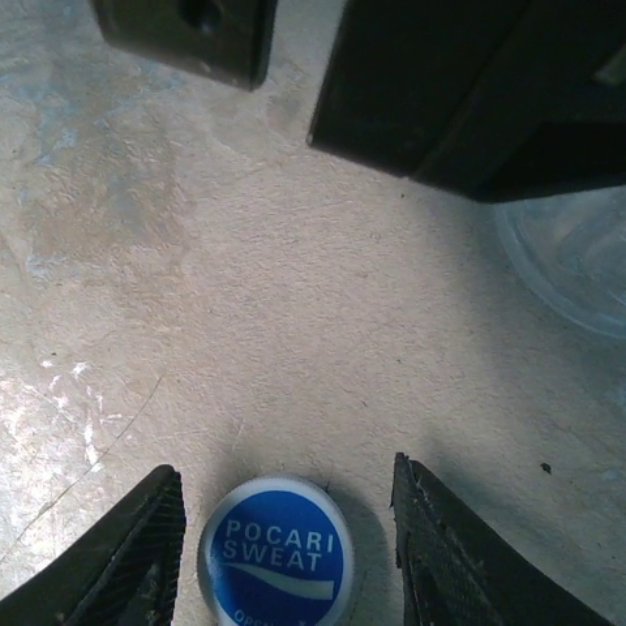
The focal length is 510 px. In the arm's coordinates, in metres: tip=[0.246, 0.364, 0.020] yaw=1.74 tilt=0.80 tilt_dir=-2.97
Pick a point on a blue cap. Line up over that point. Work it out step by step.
Blue cap: pixel (275, 548)
Where the gripper would land: (291, 483)
Offset right in the image ≈ -0.003 m
Offset up in the image ≈ -0.012 m
Image right, in the arm's axes = (cos(yaw), sin(yaw)) = (cos(1.74), sin(1.74)) = (-0.168, 0.986)
Image up, in the arm's axes = (-sin(yaw), cos(yaw)) = (-0.986, -0.168)
Move = offset right × image right + offset up × image up = -0.003 × (-0.168, 0.986) + (-0.012) × (-0.986, -0.168) = (0.012, -0.001) m
Goal = tip + move = (0.246, 0.364) + (0.012, -0.001) = (0.258, 0.363) m
Length of the move = √(0.012² + (-0.001)²) = 0.012 m
Already lined up (within 0.02 m)? 0.012 < 0.02, so yes
